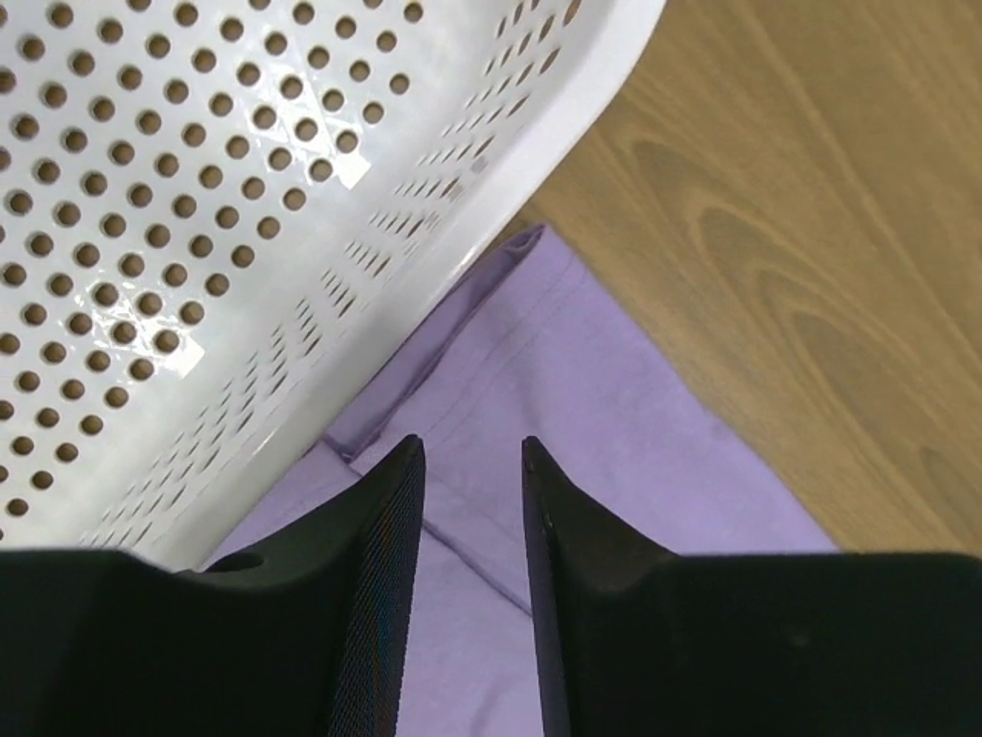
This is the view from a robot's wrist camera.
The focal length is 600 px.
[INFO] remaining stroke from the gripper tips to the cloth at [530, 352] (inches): 2.4
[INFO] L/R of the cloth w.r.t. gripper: right
